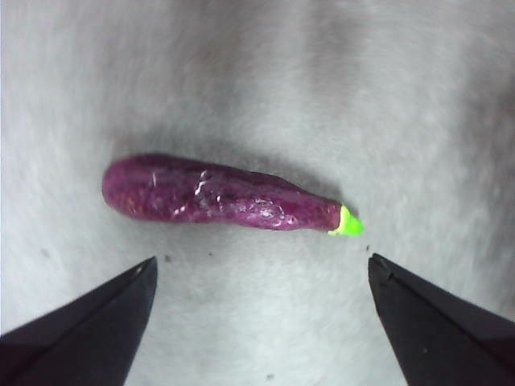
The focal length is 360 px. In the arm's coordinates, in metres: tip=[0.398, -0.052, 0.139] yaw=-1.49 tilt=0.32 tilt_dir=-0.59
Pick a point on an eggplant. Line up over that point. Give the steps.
Eggplant: at (156, 186)
Where the gripper would land: (234, 222)
Offset right in the image ≈ -0.043 m
Offset up in the image ≈ 0.023 m
Image right, in the arm's axes = (cos(yaw), sin(yaw)) = (cos(-1.49), sin(-1.49)) = (0.081, -0.997)
Image up, in the arm's axes = (-sin(yaw), cos(yaw)) = (0.997, 0.081)
Move = offset right × image right + offset up × image up = -0.043 × (0.081, -0.997) + 0.023 × (0.997, 0.081) = (0.019, 0.045) m
Goal = tip + move = (0.398, -0.052) + (0.019, 0.045) = (0.417, -0.007) m
Distance to move = √(0.019² + 0.045²) = 0.049 m
Lined up already (within 0.02 m)? 0.049 ≥ 0.02, so no
